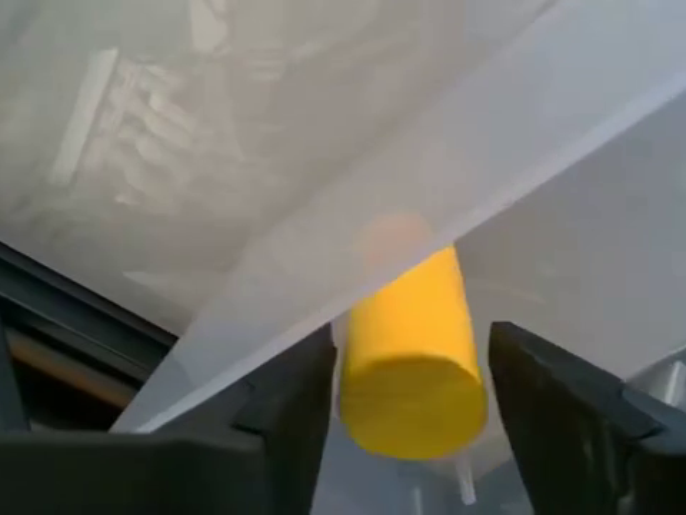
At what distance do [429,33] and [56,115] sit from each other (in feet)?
0.347

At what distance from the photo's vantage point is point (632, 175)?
0.424ft

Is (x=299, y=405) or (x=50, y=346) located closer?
(x=299, y=405)

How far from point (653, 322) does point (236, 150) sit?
0.489 feet

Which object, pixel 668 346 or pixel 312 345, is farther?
pixel 668 346

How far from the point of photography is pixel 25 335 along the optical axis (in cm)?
14.6

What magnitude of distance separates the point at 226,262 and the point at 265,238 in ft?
0.063

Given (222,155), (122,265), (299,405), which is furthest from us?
(122,265)

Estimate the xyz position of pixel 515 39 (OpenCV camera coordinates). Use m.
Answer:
(0.043, -0.055, 0.115)

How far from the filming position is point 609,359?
164 millimetres

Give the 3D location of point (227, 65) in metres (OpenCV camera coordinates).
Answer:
(-0.030, -0.051, 0.123)

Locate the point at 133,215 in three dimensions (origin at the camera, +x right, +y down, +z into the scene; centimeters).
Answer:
(-6.6, -1.3, 14.8)

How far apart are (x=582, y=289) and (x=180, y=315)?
0.139 m

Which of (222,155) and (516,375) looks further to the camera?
(222,155)

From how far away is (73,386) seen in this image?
0.153m

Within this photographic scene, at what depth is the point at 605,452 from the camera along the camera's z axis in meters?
0.060

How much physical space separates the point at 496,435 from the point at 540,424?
11.8cm

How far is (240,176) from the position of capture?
140mm

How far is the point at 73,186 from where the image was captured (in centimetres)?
14.4

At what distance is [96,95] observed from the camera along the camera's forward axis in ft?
0.425

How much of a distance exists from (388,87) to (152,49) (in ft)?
0.206

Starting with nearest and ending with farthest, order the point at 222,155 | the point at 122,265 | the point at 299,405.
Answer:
the point at 299,405 < the point at 222,155 < the point at 122,265

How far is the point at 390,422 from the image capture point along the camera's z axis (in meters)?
0.085
